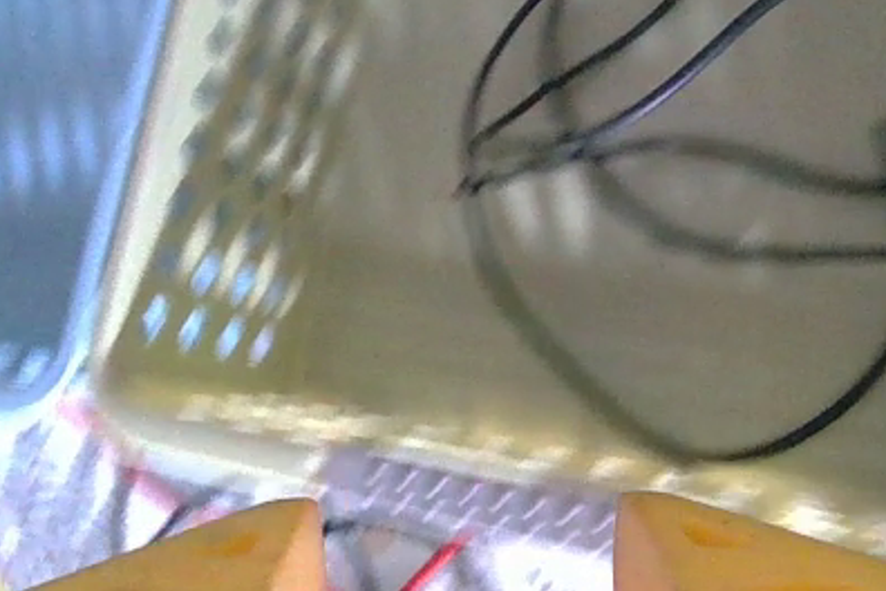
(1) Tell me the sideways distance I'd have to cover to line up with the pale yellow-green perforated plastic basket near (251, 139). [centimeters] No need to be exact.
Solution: 6 left
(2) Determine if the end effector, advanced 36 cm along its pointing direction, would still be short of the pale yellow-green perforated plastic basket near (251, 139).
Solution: no
